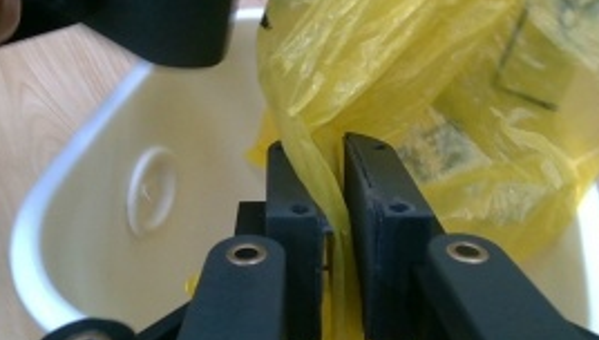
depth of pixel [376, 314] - 3 in
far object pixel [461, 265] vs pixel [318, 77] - pixel [318, 77]
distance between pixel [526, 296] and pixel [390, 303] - 1 in
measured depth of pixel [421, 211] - 3 in
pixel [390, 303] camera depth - 3 in
